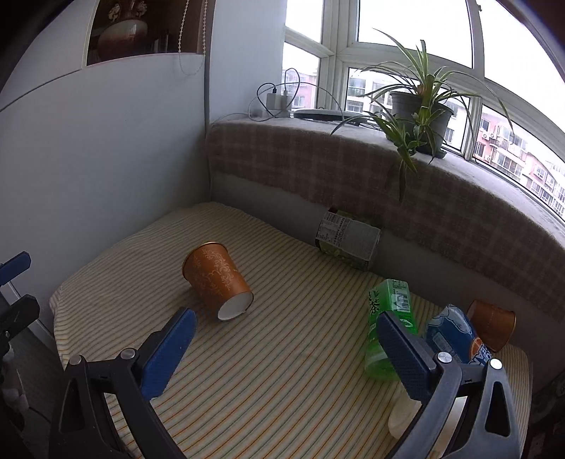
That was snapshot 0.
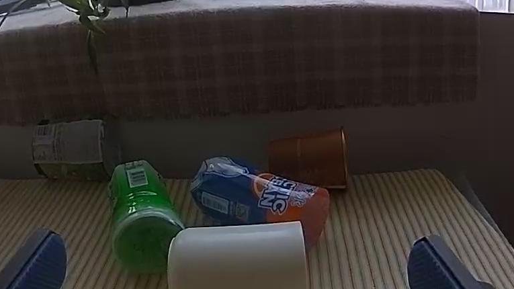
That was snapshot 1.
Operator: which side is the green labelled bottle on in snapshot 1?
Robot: left
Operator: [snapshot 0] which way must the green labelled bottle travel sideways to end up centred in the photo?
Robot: left
